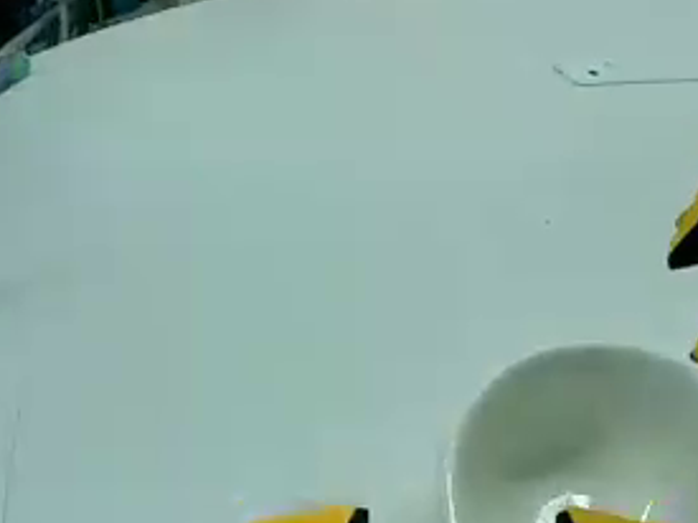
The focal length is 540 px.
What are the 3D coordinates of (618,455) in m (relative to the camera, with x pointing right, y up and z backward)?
(0.088, -0.066, -0.154)

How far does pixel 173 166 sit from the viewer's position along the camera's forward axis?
42.1cm

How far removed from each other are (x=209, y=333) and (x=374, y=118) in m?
0.242

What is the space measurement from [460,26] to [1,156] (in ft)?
1.884

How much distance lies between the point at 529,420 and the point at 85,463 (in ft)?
0.669

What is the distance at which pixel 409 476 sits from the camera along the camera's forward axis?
8.01 inches

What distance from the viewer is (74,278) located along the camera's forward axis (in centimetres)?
33.0

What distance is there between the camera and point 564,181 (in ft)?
1.116

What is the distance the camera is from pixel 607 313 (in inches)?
9.82

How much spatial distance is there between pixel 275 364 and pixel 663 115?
0.387 metres

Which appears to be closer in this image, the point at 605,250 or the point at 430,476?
the point at 430,476

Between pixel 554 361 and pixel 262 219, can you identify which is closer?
pixel 554 361

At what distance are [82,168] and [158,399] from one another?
0.293m

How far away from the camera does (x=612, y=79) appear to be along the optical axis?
1.515 ft

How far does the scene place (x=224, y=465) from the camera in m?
0.218

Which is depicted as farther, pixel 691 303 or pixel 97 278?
pixel 97 278

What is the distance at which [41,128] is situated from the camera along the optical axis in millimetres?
556

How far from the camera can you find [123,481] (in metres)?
0.216

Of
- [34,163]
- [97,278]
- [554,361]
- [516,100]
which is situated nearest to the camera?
[554,361]

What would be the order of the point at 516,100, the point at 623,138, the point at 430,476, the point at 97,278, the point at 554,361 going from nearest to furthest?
the point at 554,361, the point at 430,476, the point at 97,278, the point at 623,138, the point at 516,100

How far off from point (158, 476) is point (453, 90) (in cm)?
39.5

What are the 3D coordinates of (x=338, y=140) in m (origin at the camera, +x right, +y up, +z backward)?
(-0.009, 0.093, -0.411)

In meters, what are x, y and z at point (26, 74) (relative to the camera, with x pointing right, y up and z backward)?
(-0.569, 0.313, -0.762)
